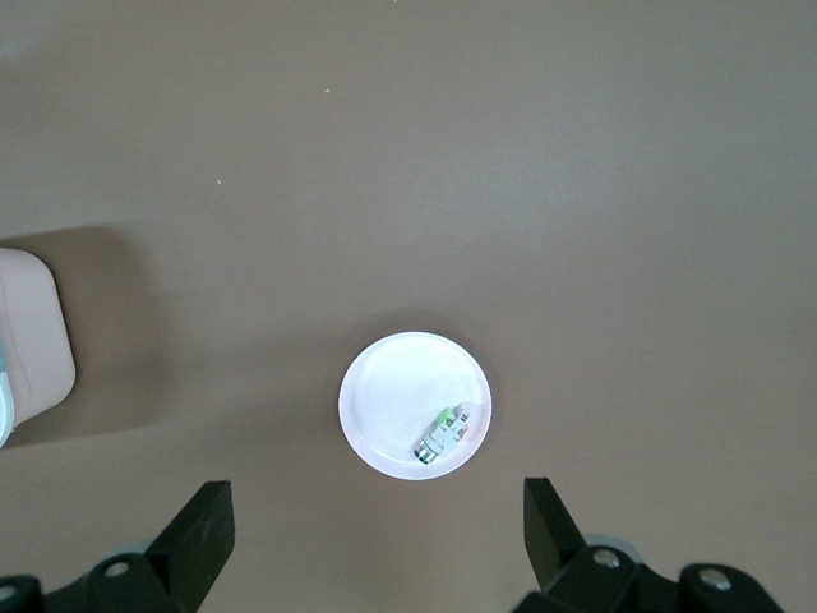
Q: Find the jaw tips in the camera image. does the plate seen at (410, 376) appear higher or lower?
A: higher
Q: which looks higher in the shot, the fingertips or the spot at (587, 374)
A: the spot at (587, 374)
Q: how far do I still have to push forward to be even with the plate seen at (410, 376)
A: 43.1 centimeters
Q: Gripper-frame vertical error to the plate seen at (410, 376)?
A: 7.3 centimeters down
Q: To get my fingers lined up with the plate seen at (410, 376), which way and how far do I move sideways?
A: 1.3 centimeters to the right
